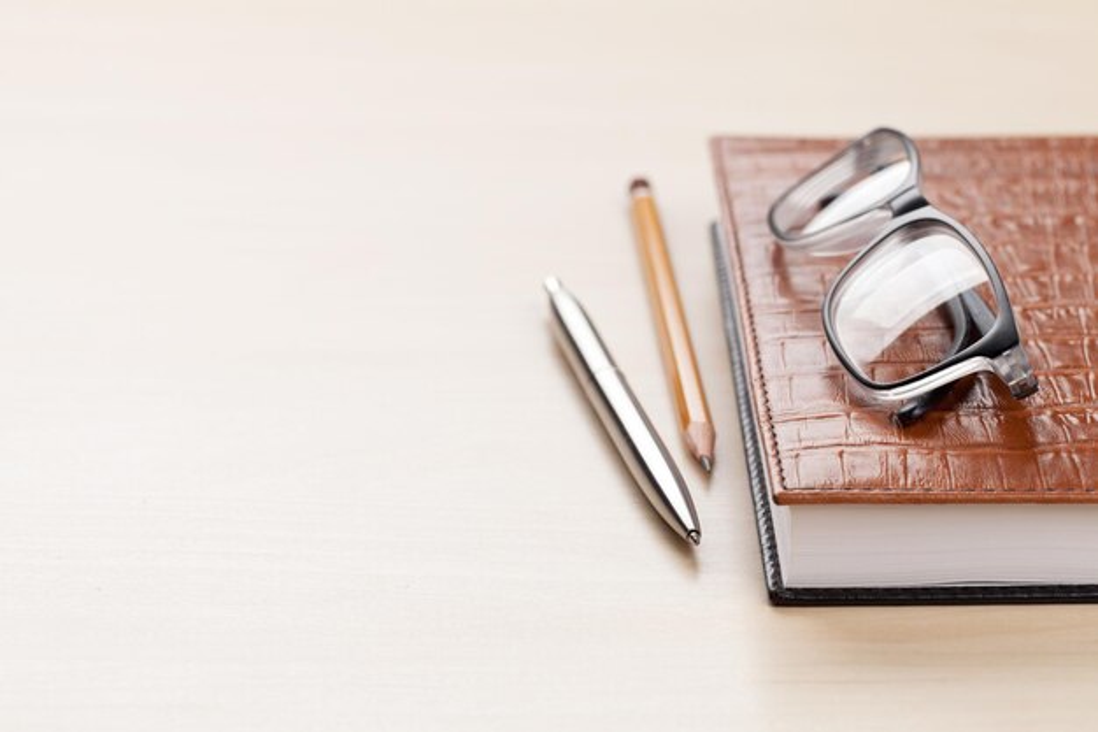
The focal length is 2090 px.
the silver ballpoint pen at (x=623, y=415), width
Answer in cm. 1.3 cm.
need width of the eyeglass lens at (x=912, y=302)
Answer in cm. 5.3 cm.
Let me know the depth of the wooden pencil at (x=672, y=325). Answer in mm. 736 mm.
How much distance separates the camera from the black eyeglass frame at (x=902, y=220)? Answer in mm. 680 mm.
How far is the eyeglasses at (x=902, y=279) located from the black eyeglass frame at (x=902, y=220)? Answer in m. 0.020 m.
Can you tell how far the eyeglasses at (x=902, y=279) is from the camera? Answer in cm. 67.6 cm.
